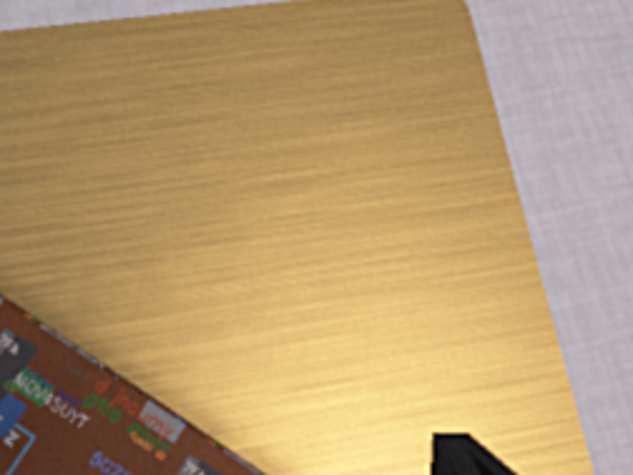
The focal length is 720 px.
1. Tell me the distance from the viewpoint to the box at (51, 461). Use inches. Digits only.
8.7
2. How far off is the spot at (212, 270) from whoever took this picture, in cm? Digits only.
26.4
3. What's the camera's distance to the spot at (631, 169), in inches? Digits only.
12.0
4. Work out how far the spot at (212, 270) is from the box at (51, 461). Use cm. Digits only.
8.4
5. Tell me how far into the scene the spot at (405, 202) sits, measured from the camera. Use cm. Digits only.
28.3
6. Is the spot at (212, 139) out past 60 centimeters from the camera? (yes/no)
no
